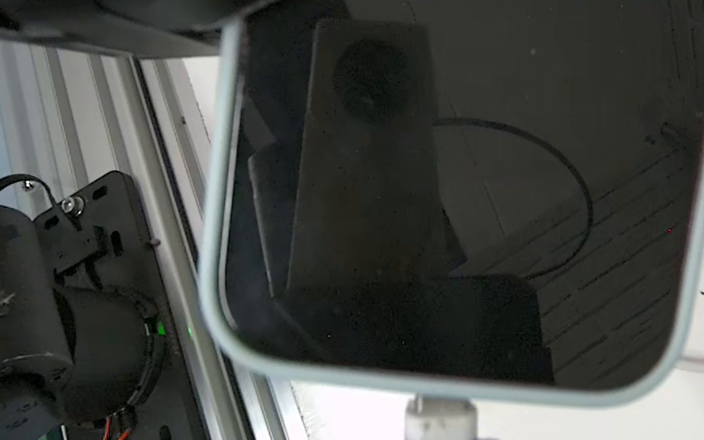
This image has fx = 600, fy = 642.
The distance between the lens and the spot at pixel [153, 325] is 14 inches.
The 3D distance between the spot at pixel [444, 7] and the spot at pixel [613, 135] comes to 1 inch.
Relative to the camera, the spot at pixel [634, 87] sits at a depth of 3 inches.
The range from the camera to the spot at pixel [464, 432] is 4 inches.
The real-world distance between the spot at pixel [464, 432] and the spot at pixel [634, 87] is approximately 2 inches.
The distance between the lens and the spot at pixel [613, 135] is 3 inches.
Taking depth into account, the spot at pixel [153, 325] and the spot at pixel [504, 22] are 13 inches apart.
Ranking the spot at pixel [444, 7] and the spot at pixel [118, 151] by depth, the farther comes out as the spot at pixel [118, 151].
